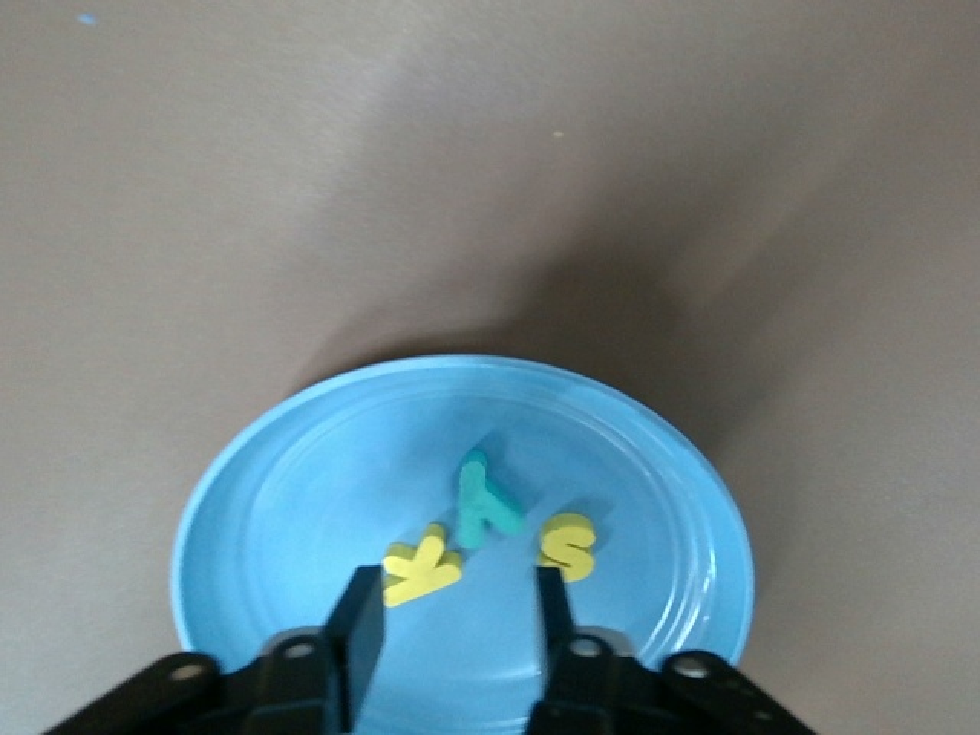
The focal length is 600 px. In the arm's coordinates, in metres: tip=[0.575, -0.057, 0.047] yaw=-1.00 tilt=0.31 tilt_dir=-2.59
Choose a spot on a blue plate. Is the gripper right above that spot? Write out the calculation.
Blue plate: at (228, 506)
Going straight down, the gripper lands at: (464, 508)
Error right in the image ≈ -0.078 m
Error up in the image ≈ 0.006 m
Image right, in the arm's axes = (cos(yaw), sin(yaw)) = (cos(-1.00), sin(-1.00)) = (0.540, -0.841)
Image up, in the arm's axes = (-sin(yaw), cos(yaw)) = (0.841, 0.540)
Move = error right × image right + error up × image up = -0.078 × (0.540, -0.841) + 0.006 × (0.841, 0.540) = (-0.037, 0.069) m
New position = tip + move = (0.575, -0.057) + (-0.037, 0.069) = (0.538, 0.012) m
Distance to move = √((-0.037)² + 0.069²) = 0.078 m
Lined up (within 0.02 m)? 0.078 ≥ 0.02, so no
